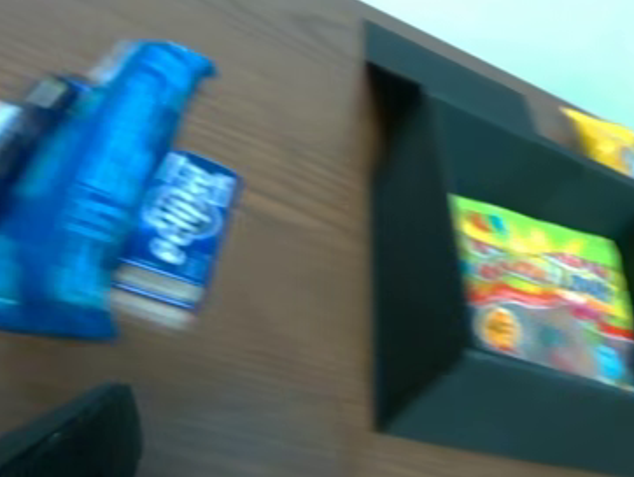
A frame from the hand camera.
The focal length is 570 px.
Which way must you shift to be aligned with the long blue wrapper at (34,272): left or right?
left
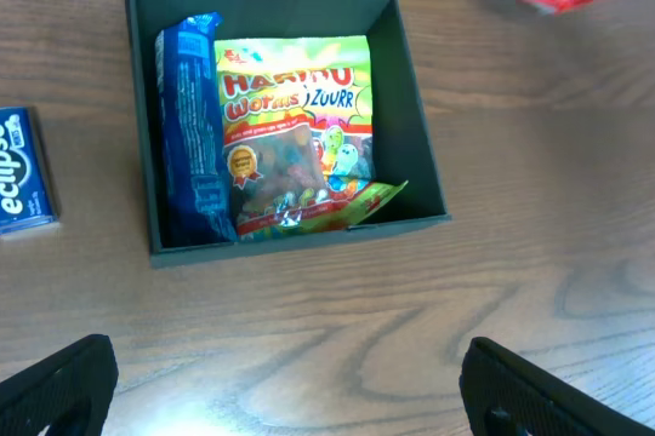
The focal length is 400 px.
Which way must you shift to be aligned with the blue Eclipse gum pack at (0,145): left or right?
left
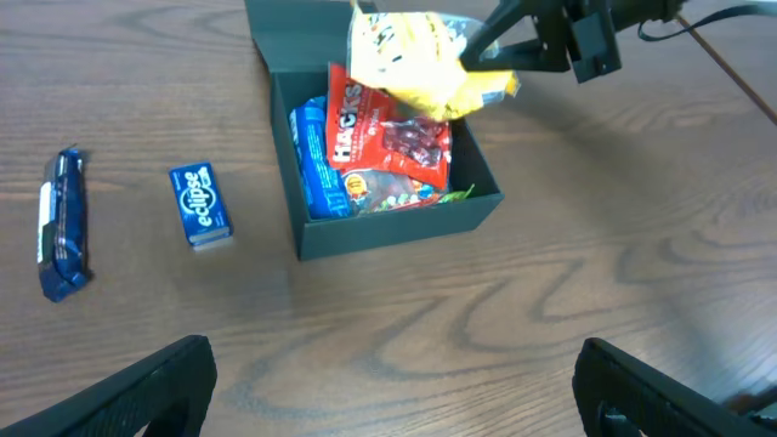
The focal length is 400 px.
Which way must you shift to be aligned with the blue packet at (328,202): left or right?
left
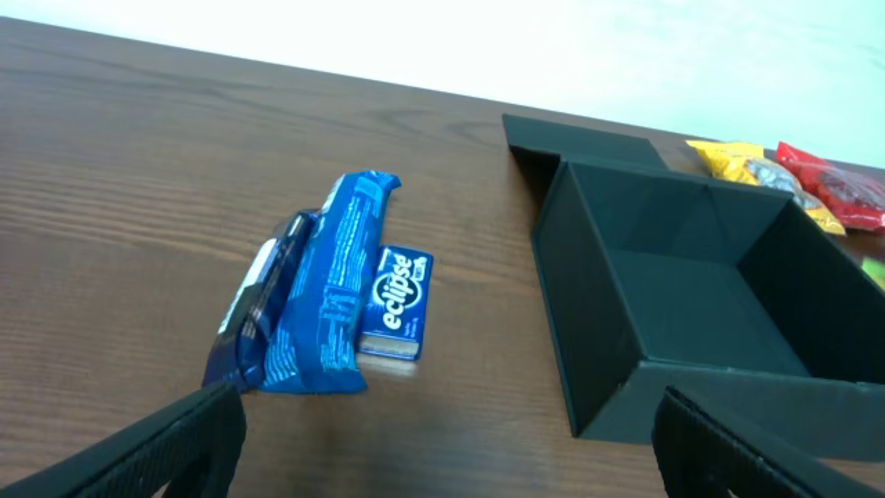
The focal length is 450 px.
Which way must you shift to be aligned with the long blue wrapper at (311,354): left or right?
left
